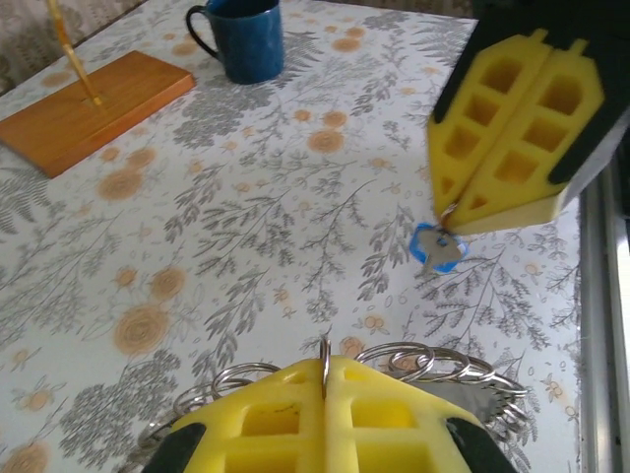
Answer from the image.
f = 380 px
- In the wrist camera image, what side-to-side and up-down translation aligns the tool tip with the blue mug? No need to be exact. Tell me briefly.
- About 0.08 metres to the left and 0.10 metres up.
